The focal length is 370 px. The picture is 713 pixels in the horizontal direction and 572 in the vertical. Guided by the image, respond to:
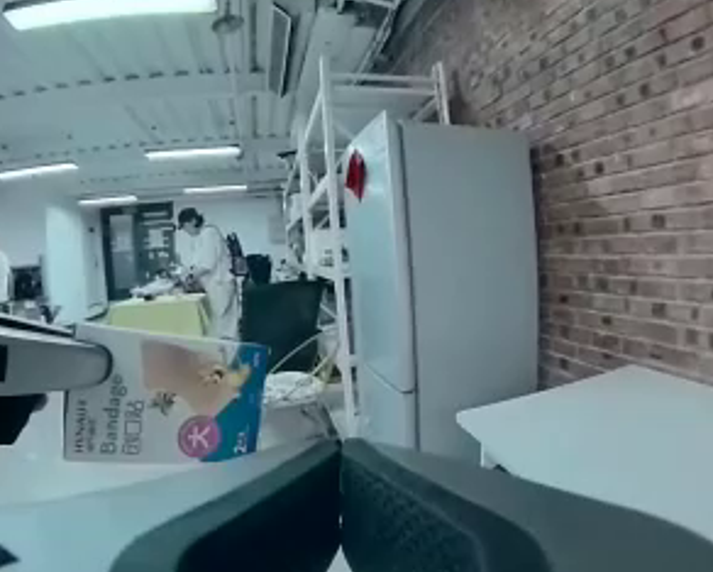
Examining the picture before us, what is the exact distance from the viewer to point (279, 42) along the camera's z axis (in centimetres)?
240.4

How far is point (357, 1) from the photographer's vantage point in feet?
6.11

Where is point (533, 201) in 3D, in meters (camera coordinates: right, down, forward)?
(0.636, -0.298, 1.238)

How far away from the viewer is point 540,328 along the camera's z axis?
1365 millimetres

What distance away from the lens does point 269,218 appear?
4637 mm

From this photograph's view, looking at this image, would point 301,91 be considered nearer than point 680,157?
No

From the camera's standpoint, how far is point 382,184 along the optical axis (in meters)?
1.13

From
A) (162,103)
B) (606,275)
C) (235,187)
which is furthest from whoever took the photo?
(235,187)

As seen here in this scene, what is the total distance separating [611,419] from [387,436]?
0.81 meters

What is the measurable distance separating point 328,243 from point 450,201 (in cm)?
113.1

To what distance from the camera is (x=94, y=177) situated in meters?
4.12

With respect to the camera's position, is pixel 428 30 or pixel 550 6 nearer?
pixel 550 6

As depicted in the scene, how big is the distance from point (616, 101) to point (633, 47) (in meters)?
0.17

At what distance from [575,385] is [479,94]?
1340mm

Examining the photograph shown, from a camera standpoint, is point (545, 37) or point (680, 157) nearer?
point (680, 157)

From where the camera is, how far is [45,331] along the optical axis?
0.19 metres

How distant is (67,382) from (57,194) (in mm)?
5668

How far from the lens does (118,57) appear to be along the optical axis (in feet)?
8.81

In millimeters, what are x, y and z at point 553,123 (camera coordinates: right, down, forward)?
(706, -574, 1170)

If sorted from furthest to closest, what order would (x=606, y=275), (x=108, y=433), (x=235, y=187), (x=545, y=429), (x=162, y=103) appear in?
(x=235, y=187) > (x=162, y=103) > (x=606, y=275) > (x=545, y=429) > (x=108, y=433)

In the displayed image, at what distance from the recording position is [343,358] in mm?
1691

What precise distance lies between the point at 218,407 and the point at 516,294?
1198mm

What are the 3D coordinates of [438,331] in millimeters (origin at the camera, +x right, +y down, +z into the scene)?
(259, 144, 1155)
